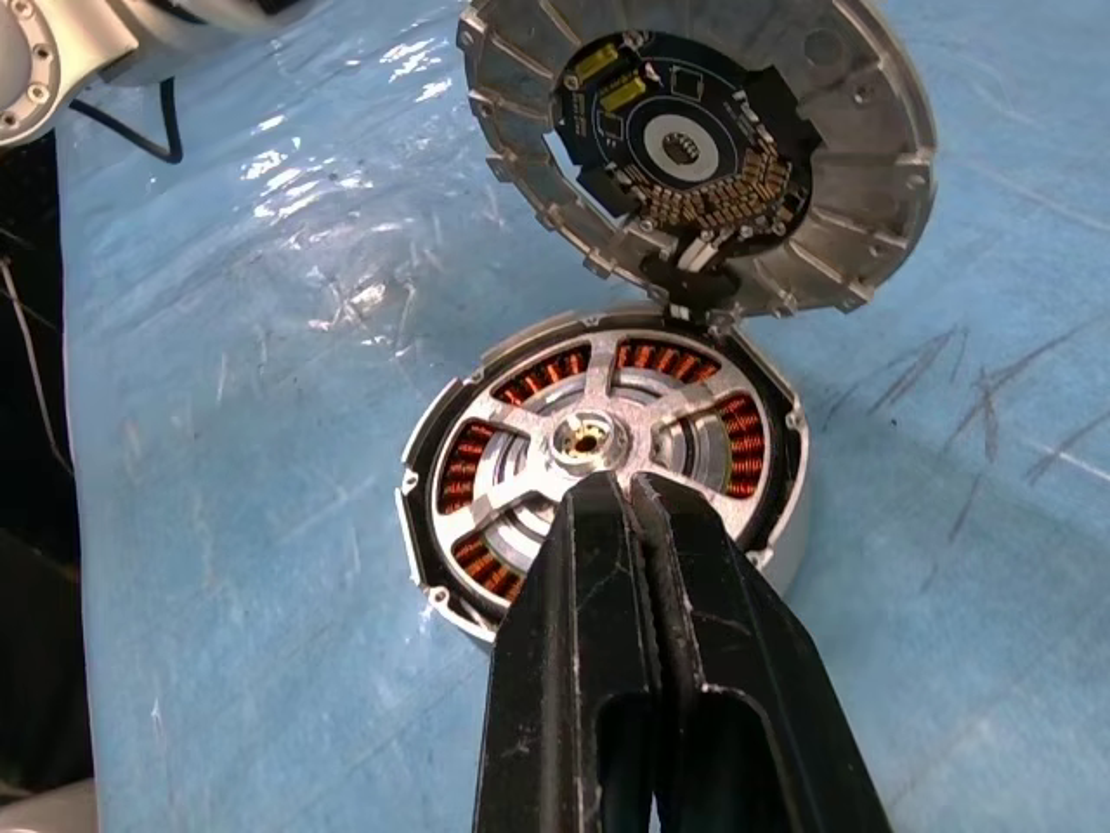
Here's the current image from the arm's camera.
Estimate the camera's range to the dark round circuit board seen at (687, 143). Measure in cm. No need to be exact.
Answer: 13 cm
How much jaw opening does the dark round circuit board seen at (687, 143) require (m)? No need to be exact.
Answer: 0.05 m
